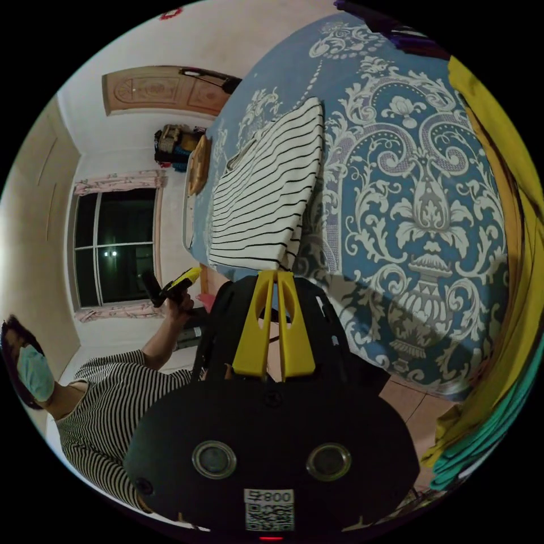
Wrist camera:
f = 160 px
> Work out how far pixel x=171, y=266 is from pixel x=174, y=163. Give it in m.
3.04
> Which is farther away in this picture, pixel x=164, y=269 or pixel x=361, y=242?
pixel x=164, y=269
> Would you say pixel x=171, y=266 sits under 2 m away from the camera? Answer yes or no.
no
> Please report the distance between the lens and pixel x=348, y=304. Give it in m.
0.28
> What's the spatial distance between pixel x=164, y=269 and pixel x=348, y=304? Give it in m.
5.15
